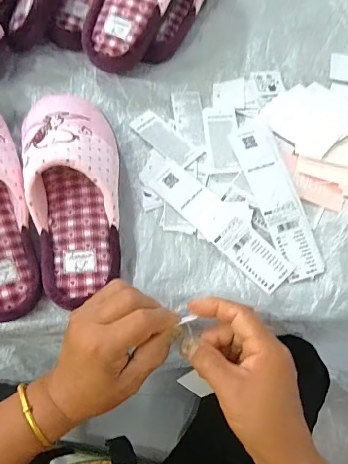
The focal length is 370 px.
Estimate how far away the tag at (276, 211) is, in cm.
43.7
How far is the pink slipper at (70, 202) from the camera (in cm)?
40.3
